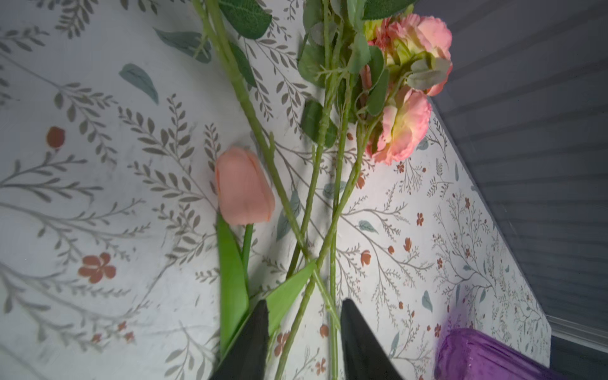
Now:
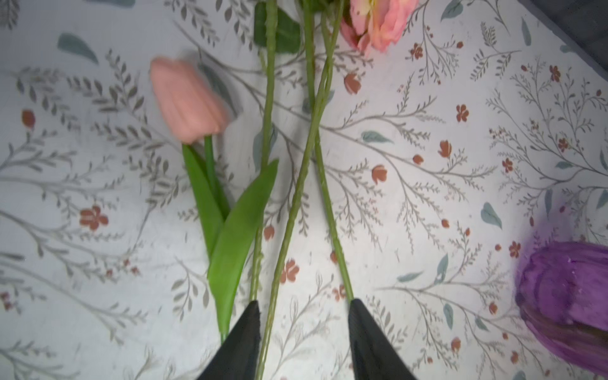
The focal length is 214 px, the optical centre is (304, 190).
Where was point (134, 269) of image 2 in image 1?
[129, 335]
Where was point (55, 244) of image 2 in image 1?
[33, 297]
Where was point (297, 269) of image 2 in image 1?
[291, 342]
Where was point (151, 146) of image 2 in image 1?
[188, 198]
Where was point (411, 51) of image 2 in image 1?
[398, 166]
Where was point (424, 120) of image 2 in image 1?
[398, 219]
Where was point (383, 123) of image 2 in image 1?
[373, 216]
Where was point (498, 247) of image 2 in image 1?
[428, 328]
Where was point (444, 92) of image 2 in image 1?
[412, 201]
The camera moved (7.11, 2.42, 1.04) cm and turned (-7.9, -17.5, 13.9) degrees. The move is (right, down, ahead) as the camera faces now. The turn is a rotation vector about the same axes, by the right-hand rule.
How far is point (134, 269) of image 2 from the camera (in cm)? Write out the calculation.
Match in image 1: (129, 335)
Lens distortion: small, but non-square pixels can throw off triangulation
Depth ~ 13.5 cm
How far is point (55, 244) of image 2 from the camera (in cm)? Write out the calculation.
Match in image 1: (33, 297)
Lens distortion: small, but non-square pixels can throw off triangulation
Depth ~ 12.6 cm
